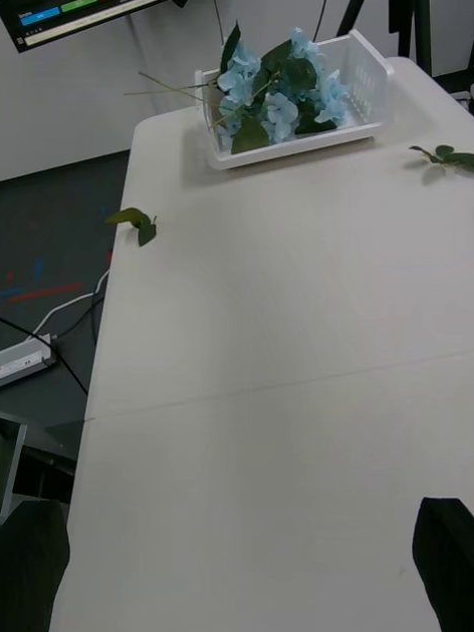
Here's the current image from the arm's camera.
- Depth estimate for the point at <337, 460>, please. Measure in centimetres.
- approximately 41.7 centimetres
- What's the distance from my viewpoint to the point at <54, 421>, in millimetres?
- approximately 1403 millimetres
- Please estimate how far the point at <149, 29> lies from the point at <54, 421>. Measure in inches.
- approximately 78.8 inches
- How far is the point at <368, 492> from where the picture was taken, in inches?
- approximately 15.4 inches
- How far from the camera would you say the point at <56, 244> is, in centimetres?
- approximately 210.7 centimetres
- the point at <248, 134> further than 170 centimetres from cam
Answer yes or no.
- no
